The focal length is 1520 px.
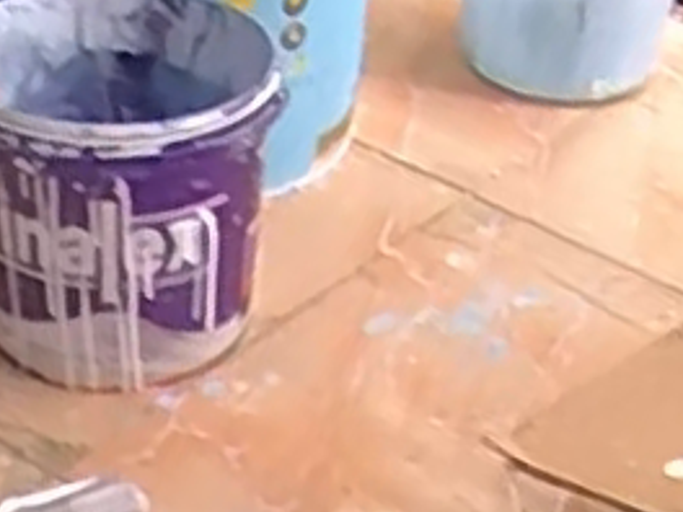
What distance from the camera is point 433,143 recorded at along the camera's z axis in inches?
48.69

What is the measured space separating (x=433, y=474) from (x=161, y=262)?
0.662ft

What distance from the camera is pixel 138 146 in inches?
32.93

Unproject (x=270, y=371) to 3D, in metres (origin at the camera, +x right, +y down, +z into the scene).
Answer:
(-0.044, 0.072, 0.979)

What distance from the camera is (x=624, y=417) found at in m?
0.764

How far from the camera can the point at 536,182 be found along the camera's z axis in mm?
1191

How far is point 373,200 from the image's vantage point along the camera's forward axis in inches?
47.41

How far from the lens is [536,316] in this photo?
1.032 metres

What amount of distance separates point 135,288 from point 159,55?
18.8cm

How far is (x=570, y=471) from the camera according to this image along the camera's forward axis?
2.361 feet

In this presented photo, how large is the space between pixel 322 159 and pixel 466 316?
0.206 metres

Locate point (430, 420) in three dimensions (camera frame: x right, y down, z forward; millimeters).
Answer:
(55, 101, 943)

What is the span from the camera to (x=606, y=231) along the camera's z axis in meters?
1.133

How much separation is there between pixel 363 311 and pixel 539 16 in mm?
365

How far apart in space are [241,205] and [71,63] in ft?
0.632

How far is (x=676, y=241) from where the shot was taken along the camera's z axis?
1111 mm

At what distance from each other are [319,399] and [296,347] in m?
0.049

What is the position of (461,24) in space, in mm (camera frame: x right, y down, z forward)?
(110, -213, 1385)
